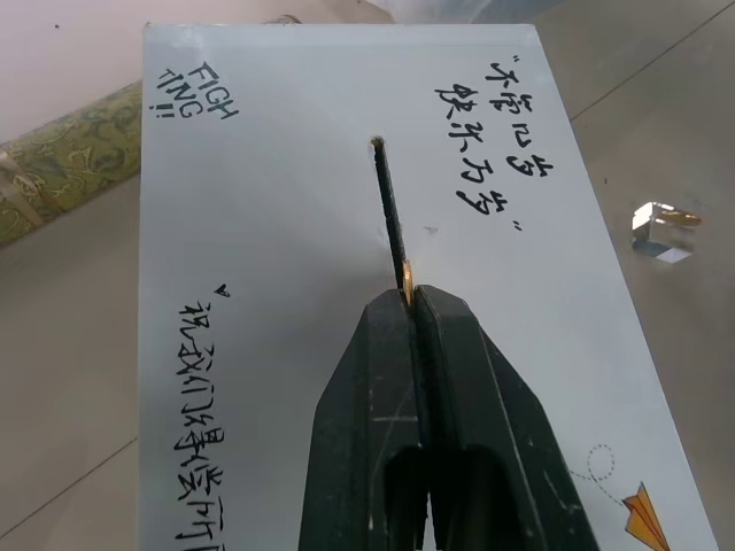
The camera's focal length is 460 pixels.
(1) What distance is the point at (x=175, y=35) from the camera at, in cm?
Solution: 13.8 cm
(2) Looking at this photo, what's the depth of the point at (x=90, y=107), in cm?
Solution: 25.8 cm
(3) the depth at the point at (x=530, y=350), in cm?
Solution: 11.4 cm
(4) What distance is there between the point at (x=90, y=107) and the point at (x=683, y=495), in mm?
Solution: 318 mm
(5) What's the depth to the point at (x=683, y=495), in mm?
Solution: 108 mm
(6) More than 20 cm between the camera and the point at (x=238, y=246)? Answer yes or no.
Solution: no
